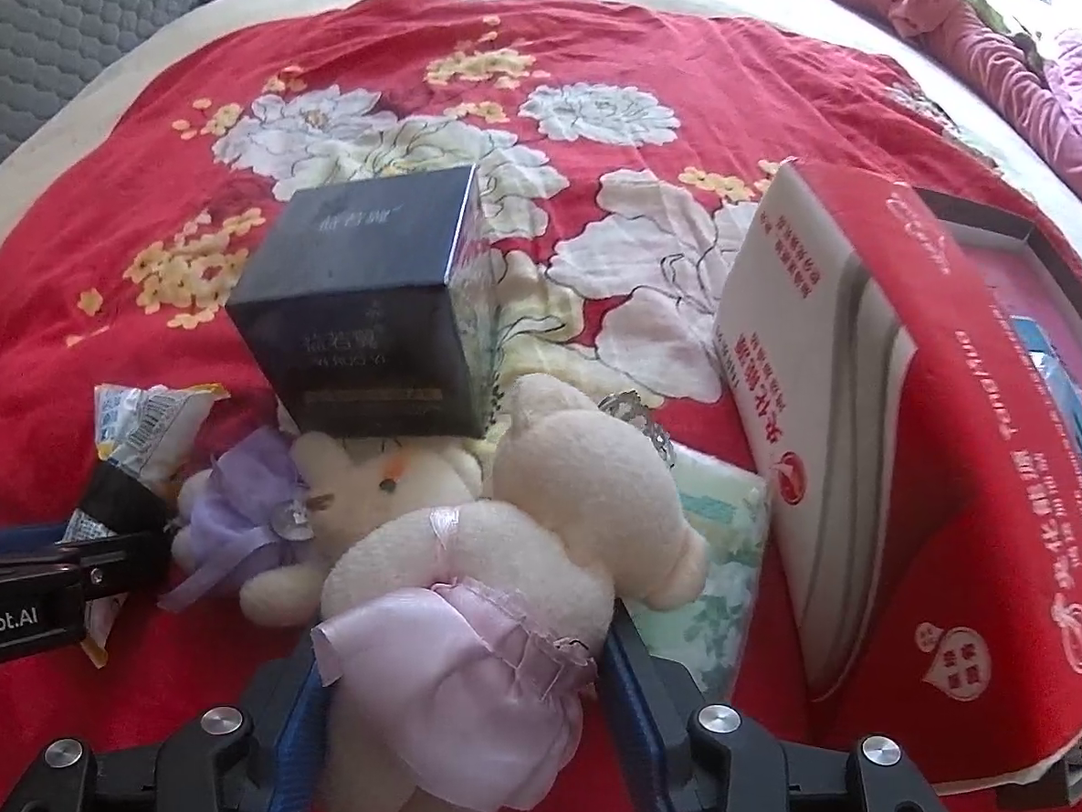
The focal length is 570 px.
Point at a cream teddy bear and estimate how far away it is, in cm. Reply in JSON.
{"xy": [465, 628], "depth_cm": 9.1}
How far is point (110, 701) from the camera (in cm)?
14.8
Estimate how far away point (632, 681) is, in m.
0.087
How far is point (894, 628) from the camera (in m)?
0.103
